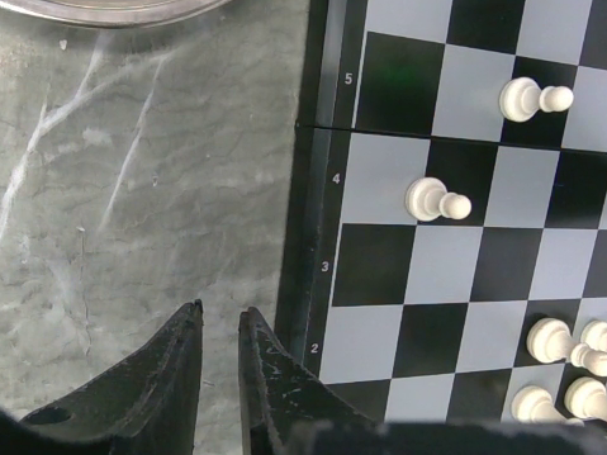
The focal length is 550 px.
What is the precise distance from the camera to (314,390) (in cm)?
8.7

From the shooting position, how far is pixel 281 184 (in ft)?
0.665

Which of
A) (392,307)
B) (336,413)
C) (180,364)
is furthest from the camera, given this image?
(392,307)

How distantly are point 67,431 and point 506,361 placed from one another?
0.221 meters

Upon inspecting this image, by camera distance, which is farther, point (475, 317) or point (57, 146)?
point (475, 317)

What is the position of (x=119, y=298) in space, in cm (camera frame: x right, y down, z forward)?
(-6.5, 2.5, 18.5)

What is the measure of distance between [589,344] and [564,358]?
0.015 meters

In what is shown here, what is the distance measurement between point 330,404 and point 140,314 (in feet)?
0.412

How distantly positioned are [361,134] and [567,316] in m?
0.137

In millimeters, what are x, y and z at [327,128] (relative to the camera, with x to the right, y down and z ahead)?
(8, -33, 189)

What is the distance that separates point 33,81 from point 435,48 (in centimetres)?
13.4

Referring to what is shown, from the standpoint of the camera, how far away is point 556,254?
24.6 centimetres

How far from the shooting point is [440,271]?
22.1cm

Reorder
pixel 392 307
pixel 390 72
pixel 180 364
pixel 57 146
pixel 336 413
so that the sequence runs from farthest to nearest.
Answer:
pixel 392 307, pixel 390 72, pixel 57 146, pixel 180 364, pixel 336 413

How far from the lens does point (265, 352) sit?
10.3 centimetres

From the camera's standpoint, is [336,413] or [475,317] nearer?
[336,413]

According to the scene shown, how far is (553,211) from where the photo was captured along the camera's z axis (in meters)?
0.239

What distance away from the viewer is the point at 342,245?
20.0cm

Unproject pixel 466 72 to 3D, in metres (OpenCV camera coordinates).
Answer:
(0.058, -0.055, 0.206)

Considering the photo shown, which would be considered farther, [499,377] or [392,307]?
[499,377]

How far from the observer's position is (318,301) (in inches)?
7.91

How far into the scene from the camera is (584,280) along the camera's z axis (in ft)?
0.843

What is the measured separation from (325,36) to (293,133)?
0.113 ft
